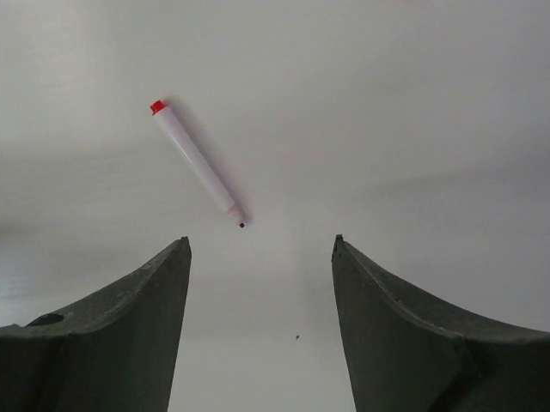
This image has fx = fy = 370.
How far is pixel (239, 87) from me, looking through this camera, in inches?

8.0 inches from the camera.

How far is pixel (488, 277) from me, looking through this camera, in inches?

9.9 inches from the camera.

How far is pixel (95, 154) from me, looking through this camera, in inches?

8.4 inches from the camera.

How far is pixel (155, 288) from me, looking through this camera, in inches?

3.8 inches from the camera.

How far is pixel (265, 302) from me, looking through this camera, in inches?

9.8 inches from the camera.

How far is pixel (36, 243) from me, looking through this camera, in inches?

9.0 inches from the camera.

